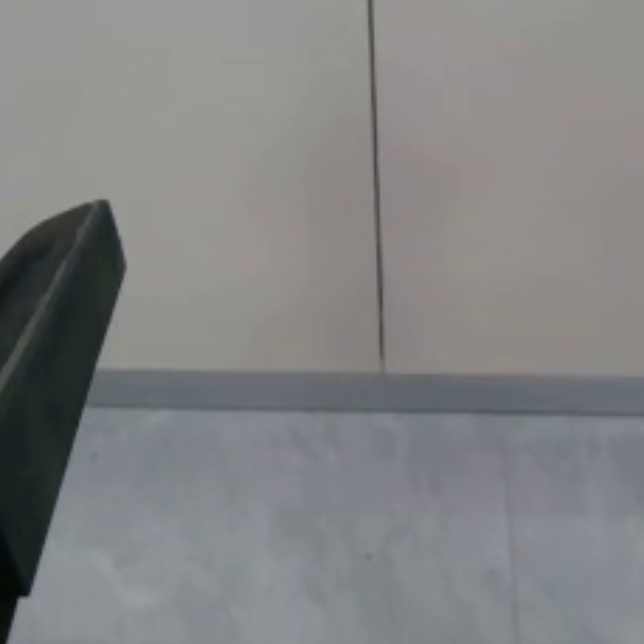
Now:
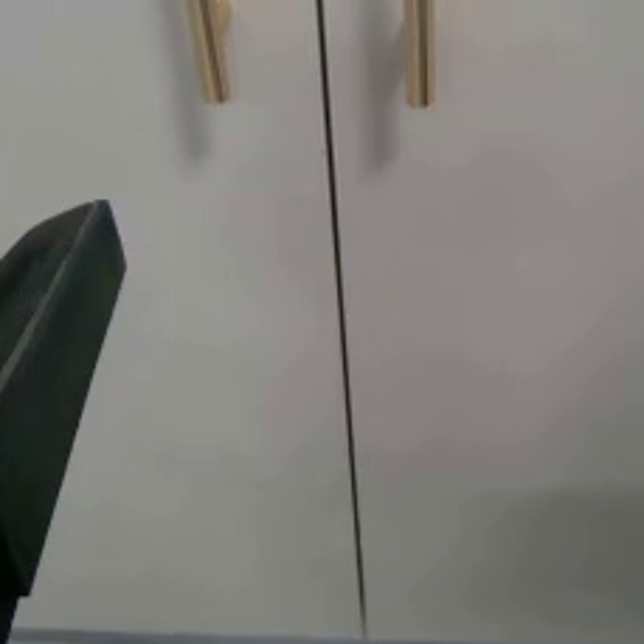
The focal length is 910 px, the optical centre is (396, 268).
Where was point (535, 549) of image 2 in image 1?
[507, 276]
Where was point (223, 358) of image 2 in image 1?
[291, 104]
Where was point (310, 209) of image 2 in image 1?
out of view
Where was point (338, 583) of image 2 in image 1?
[363, 311]
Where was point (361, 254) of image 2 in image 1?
[386, 18]
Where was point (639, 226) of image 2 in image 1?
out of view
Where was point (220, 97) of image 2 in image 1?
out of view
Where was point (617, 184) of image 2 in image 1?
out of view
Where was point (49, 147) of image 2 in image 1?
out of view
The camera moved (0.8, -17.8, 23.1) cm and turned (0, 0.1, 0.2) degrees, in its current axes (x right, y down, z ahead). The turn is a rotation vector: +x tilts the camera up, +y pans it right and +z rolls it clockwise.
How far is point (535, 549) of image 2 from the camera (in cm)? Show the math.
Match in image 1: (507, 276)
Lens distortion: small
With the camera's turn undone = (507, 276) rotated by (0, -0.1, -0.2) degrees = (505, 276)
Disparity in y = 276 - 549 = -273 px
Pixels from centre = 276 - 268 = 8 px
Depth = (focal length × move down - pixels from centre × move ahead) / disparity = (910 × (-17.8) - 8 × 23.1) / (-273) = (-16198 - 184.8) / (-273) = -16382.8 / (-273) = 60.0 cm
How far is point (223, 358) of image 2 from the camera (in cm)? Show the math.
Match in image 1: (291, 104)
Lens distortion: small
With the camera's turn undone = (291, 104) rotated by (0, -0.1, -0.2) degrees = (289, 104)
Disparity in y = 104 - 358 = -254 px
Pixels from centre = 104 - 268 = -164 px
Depth = (focal length × move down - pixels from centre × move ahead) / disparity = (910 × (-17.8) - (-164) × 23.1) / (-254) = (-16198 - (-3788.4)) / (-254) = -12409.6 / (-254) = 48.9 cm
